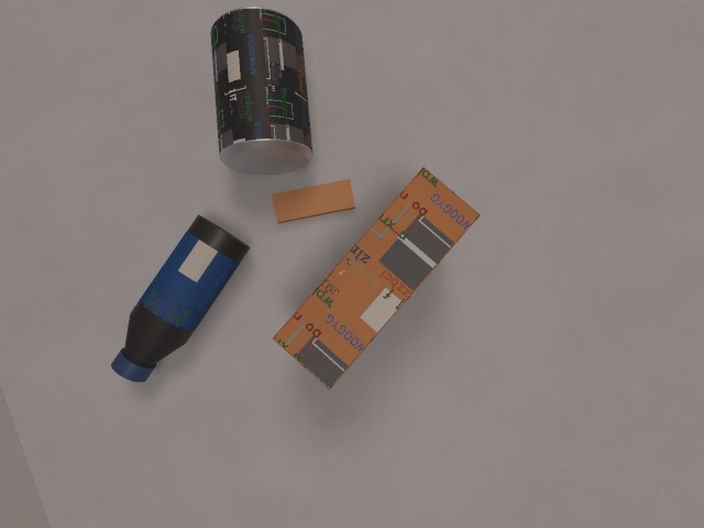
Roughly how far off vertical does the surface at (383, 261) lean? 90°.
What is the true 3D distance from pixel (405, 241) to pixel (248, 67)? 18 cm.
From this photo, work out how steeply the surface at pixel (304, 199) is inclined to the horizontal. 0°.
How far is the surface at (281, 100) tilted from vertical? 59°.
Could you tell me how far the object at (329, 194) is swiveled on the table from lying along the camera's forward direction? 79°.
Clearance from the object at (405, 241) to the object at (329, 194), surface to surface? 3 cm.
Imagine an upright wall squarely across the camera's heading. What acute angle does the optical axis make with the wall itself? 4°.
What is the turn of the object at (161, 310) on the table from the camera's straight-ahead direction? 33°.
